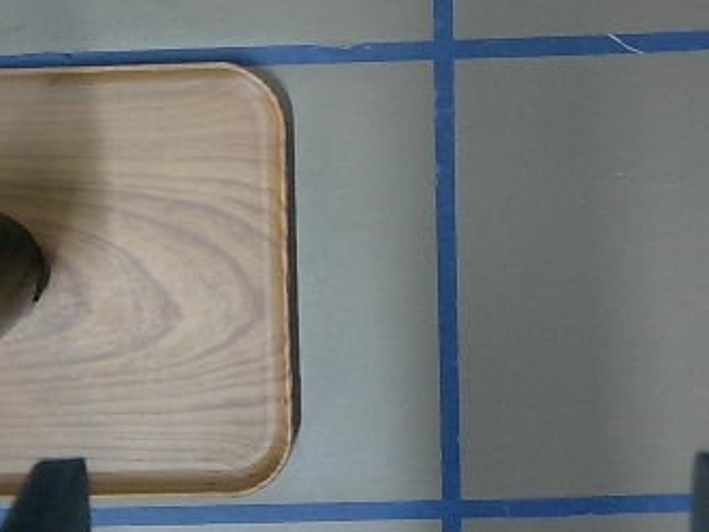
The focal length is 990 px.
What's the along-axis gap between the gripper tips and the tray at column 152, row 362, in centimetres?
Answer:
34.7
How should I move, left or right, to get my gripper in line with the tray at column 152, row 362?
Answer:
left
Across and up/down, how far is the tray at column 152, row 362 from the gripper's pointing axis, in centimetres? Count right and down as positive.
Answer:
-9.6, 10.6
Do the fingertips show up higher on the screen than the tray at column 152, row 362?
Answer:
no
